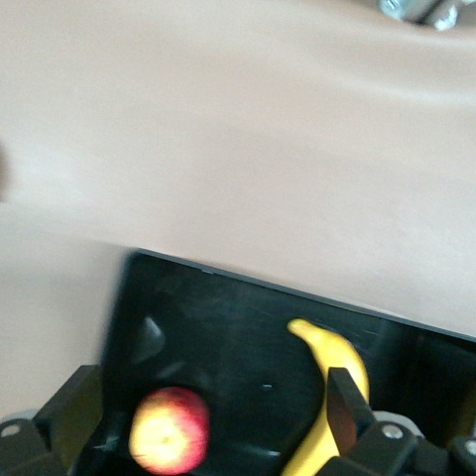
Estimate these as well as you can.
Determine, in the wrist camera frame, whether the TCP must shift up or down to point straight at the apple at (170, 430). Down
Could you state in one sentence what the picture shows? The picture shows a gripper positioned over a black container that holds fruit, set on a pale surface.
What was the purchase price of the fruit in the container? The photograph cannot show that.
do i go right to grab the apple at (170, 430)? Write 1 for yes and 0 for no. 0
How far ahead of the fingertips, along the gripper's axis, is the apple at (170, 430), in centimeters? 17.1 centimeters
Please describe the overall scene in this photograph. The photograph shows a black tray or bin resting on a pale, smooth surface, with a red and yellow apple and a yellow banana inside it. Dark gripper fingers enter from the lower left and lower right. A metallic object is partly visible at the top right corner.
